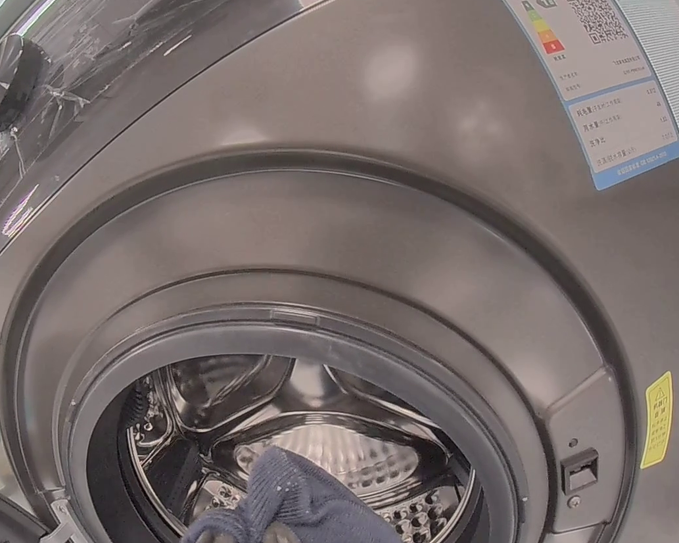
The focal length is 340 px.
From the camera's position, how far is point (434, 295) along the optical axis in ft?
0.492

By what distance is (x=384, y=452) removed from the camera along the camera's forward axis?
46.9 centimetres

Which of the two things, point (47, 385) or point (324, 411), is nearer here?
point (47, 385)

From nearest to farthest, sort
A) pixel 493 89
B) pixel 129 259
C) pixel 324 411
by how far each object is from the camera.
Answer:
1. pixel 493 89
2. pixel 129 259
3. pixel 324 411

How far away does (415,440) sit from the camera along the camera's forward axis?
0.461 m

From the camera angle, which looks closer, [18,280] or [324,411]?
[18,280]

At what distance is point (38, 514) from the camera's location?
17.4cm

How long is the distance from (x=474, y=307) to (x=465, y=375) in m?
0.031

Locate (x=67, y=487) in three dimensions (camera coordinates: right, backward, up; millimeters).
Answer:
(-206, -173, -165)

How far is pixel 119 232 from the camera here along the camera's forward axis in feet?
0.486

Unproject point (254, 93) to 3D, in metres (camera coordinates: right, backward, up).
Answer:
(-0.031, -0.133, 0.074)

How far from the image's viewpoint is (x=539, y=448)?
0.154 meters

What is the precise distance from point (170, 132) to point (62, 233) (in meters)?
0.081

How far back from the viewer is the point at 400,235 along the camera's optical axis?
0.146 meters

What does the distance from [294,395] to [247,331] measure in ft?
1.120

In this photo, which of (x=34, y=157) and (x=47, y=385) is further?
(x=47, y=385)

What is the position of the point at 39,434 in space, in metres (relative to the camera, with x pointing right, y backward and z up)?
(-0.221, -0.171, -0.117)

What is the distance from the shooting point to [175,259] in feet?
0.500

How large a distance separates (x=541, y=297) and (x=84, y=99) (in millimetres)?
226

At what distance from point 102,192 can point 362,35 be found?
13.4cm

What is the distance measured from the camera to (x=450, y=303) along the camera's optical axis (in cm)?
15.0

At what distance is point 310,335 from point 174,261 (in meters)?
0.075

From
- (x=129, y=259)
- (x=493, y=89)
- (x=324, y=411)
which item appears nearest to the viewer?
(x=493, y=89)
